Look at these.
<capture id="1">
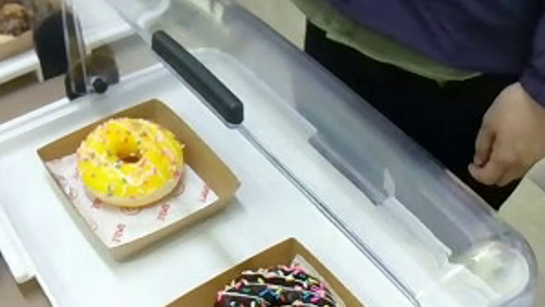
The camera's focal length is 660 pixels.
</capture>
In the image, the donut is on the left.
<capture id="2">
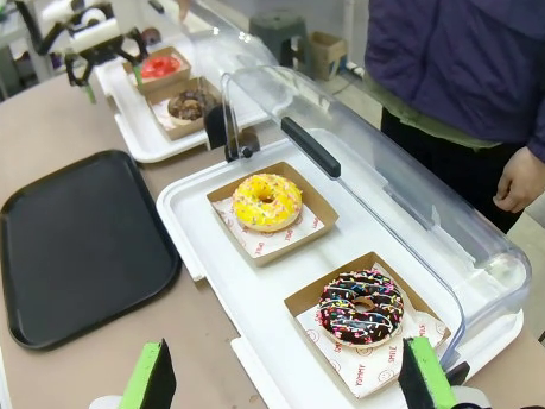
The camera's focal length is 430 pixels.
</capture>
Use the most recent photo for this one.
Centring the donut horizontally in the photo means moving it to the left.
